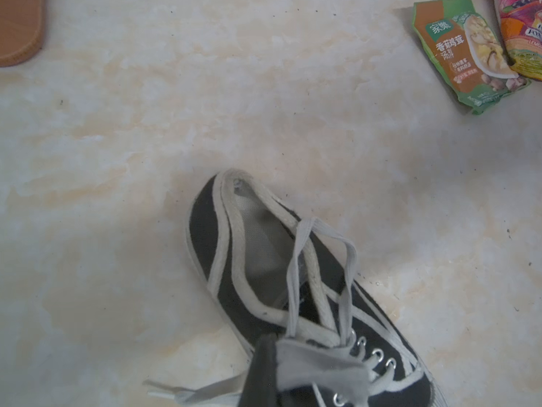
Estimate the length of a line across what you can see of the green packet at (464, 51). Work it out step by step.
True size ≈ 14.2 cm
Edges: (428, 1), (500, 99)
Size in the image = √((500 − 428)² + (99 − 1)²) = 122 px
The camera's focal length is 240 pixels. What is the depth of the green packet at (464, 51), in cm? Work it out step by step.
Distance = focal length × true size ÷ size in the image = 240 × 14.2 ÷ 122 = 27.9 cm
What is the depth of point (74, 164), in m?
0.19
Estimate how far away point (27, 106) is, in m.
0.20
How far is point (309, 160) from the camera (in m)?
0.23
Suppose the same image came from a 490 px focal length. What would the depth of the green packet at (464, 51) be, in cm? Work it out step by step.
Distance = focal length × true size ÷ size in the image = 490 × 14.2 ÷ 122 = 57.0 cm
